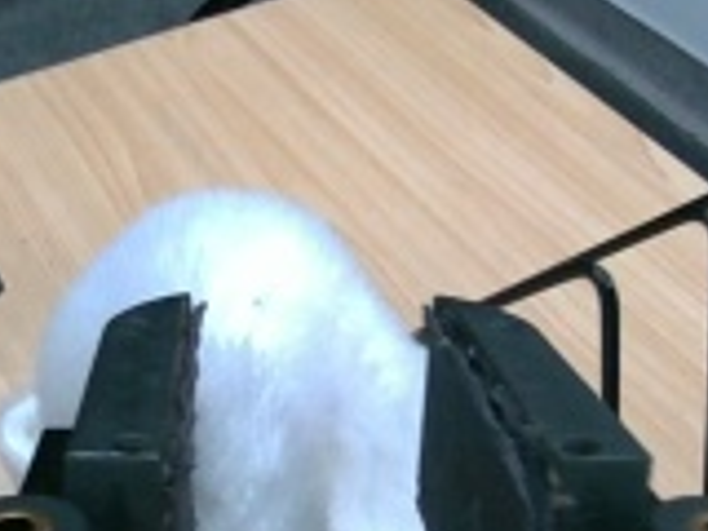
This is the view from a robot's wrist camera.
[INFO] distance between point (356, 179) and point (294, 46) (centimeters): 10.8
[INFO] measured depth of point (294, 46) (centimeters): 52.5
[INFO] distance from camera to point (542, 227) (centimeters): 45.4
